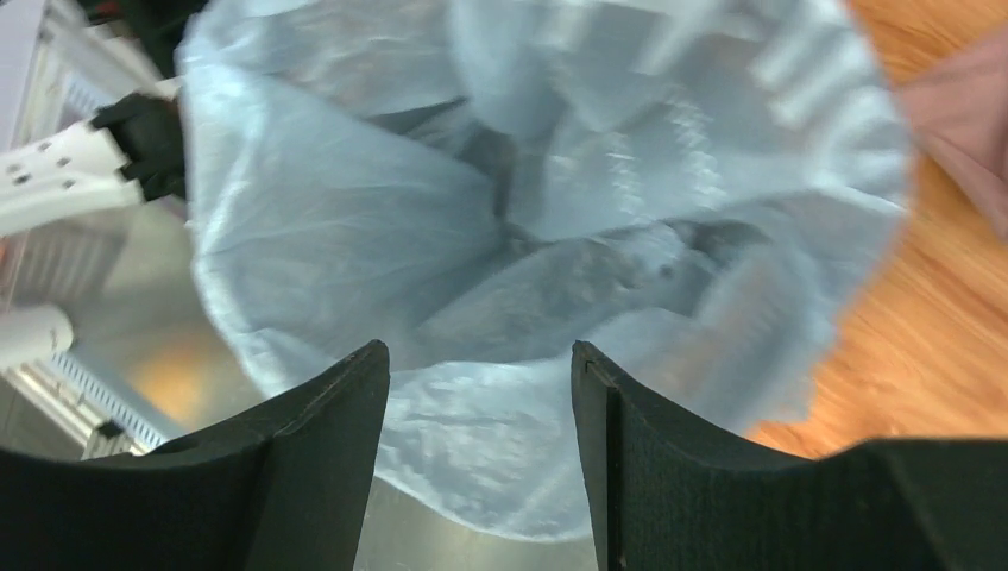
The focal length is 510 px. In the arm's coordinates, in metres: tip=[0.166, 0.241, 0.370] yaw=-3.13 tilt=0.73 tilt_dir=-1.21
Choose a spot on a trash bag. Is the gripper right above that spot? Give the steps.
Trash bag: pixel (505, 177)
Going straight down, the gripper lands at: (603, 234)
Gap right in the image ≈ -0.045 m
Gap up in the image ≈ 0.051 m
Image right, in the arm's axes = (cos(yaw), sin(yaw)) = (cos(-3.13), sin(-3.13)) = (-1.000, -0.012)
Image up, in the arm's axes = (-sin(yaw), cos(yaw)) = (0.012, -1.000)
Move = gap right × image right + gap up × image up = -0.045 × (-1.000, -0.012) + 0.051 × (0.012, -1.000) = (0.046, -0.050) m
Goal = tip + move = (0.166, 0.241) + (0.046, -0.050) = (0.212, 0.191) m
Length of the move = √(0.046² + (-0.050)²) = 0.068 m
Lined up (within 0.02 m)? 0.068 ≥ 0.02, so no
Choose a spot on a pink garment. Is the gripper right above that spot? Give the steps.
Pink garment: pixel (957, 98)
Going straight down, the gripper lands at: (603, 234)
Gap right in the image ≈ 0.256 m
Gap up in the image ≈ 0.110 m
Image right, in the arm's axes = (cos(yaw), sin(yaw)) = (cos(-3.13), sin(-3.13)) = (-1.000, -0.012)
Image up, in the arm's axes = (-sin(yaw), cos(yaw)) = (0.012, -1.000)
Move = gap right × image right + gap up × image up = 0.256 × (-1.000, -0.012) + 0.110 × (0.012, -1.000) = (-0.255, -0.113) m
Goal = tip + move = (0.166, 0.241) + (-0.255, -0.113) = (-0.089, 0.128) m
Length of the move = √((-0.255)² + (-0.113)²) = 0.279 m
Lined up (within 0.02 m)? 0.279 ≥ 0.02, so no
